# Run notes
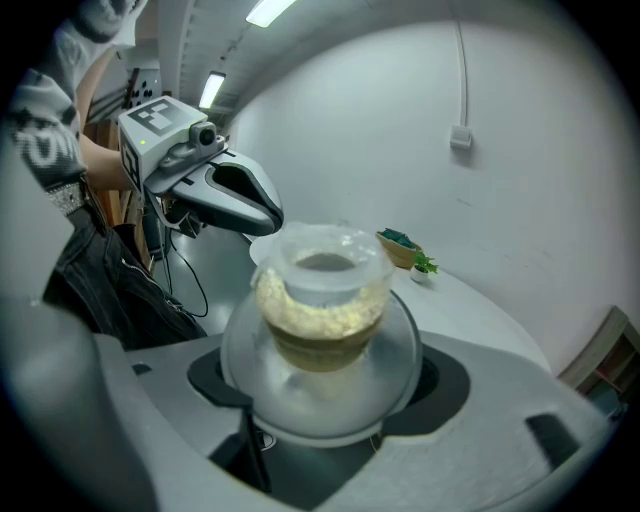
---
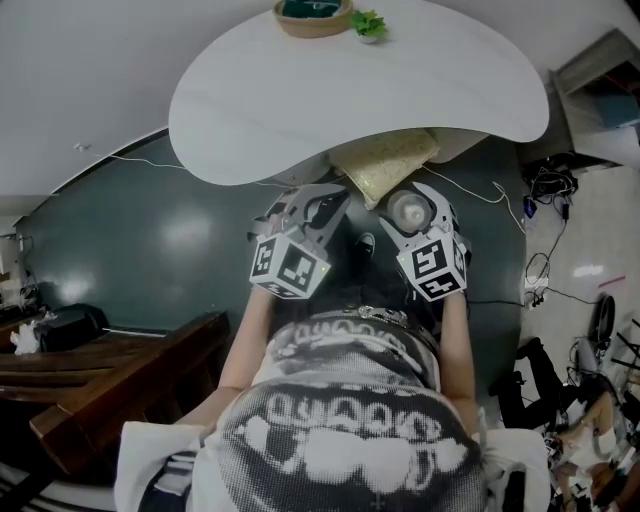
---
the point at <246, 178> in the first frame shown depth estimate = 14.0cm
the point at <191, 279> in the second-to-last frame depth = 145.7cm
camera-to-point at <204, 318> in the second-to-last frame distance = 109.3cm
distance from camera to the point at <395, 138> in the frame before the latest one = 62.3cm
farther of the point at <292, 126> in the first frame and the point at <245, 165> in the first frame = the point at <292, 126> in the first frame
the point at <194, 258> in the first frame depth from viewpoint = 183.4cm
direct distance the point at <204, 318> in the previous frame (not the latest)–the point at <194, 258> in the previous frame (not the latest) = 121.0cm
